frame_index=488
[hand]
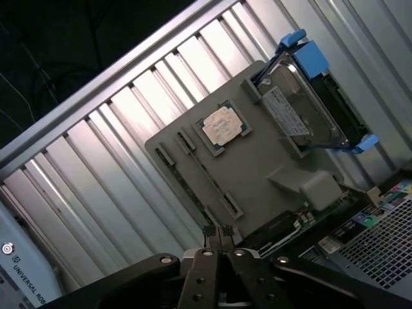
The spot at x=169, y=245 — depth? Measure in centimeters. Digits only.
37.4

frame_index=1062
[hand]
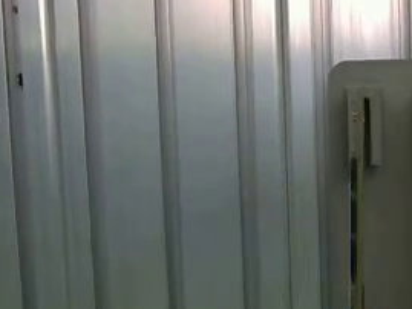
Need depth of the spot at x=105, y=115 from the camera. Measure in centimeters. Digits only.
32.4

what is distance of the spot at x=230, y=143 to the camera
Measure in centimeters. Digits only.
30.9

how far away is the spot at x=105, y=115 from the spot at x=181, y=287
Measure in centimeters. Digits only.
9.7

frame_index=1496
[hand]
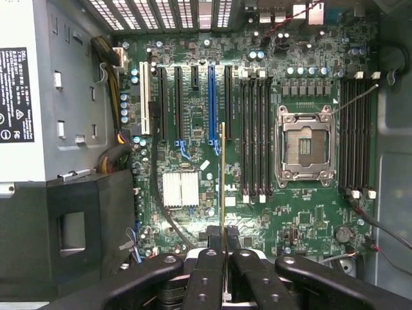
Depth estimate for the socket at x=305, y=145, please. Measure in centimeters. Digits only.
31.7

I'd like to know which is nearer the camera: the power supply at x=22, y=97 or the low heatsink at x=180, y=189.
power supply

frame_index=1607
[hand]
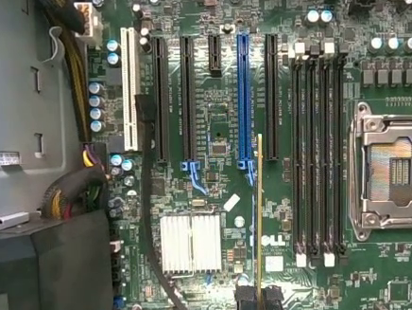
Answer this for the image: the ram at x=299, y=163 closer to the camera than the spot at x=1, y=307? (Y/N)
N

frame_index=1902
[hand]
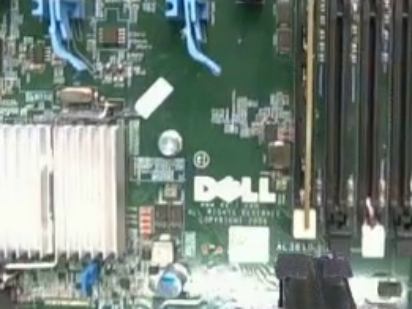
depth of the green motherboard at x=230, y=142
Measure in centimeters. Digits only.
20.3

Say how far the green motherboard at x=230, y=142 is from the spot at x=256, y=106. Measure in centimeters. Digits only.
1.4

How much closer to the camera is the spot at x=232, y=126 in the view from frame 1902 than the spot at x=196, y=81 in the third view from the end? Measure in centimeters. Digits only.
10.8

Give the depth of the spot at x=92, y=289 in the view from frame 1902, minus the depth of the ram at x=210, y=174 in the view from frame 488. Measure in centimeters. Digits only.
-14.6

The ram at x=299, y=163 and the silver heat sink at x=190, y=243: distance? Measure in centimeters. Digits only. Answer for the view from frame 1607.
10.0

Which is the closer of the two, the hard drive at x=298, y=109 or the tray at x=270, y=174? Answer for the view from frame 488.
hard drive

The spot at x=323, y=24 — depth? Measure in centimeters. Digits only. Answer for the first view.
36.0

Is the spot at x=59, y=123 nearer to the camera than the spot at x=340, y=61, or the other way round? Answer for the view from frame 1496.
spot at x=59, y=123

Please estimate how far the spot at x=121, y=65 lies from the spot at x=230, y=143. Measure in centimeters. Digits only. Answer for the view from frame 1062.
6.9

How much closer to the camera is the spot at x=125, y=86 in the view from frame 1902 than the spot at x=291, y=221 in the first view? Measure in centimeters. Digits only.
9.7

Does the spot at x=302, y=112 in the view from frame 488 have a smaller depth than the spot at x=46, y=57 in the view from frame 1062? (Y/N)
Y

